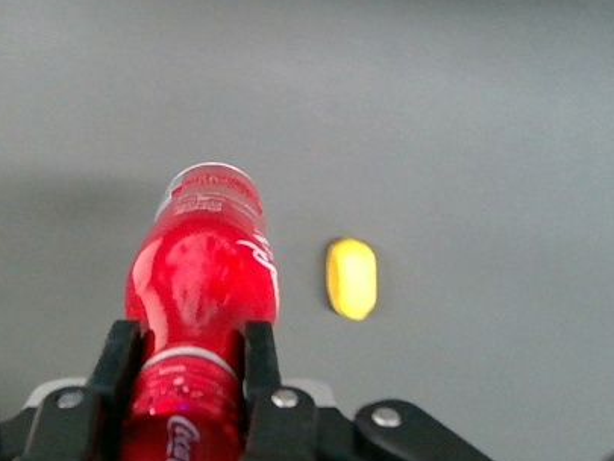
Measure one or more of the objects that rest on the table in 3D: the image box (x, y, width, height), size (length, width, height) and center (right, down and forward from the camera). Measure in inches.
- yellow oval object: [326, 238, 51, 82], [3.0, 1.8, 1.7], [1.7, 1.8, 24.5] in

